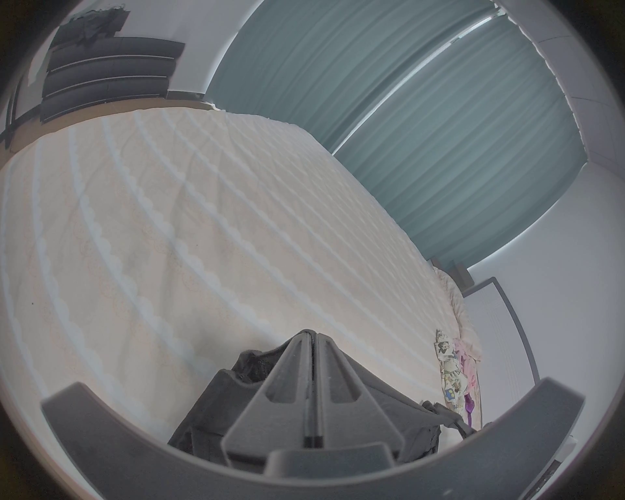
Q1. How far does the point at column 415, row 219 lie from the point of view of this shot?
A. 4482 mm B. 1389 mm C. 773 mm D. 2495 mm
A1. B. 1389 mm

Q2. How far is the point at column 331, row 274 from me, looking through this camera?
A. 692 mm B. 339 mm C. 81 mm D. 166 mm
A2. B. 339 mm

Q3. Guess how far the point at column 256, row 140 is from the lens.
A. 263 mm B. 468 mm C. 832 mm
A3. B. 468 mm

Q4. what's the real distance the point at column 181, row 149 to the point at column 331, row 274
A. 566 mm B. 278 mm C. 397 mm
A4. C. 397 mm

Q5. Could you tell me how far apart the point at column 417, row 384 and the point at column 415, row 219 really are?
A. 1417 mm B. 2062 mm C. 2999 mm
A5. A. 1417 mm

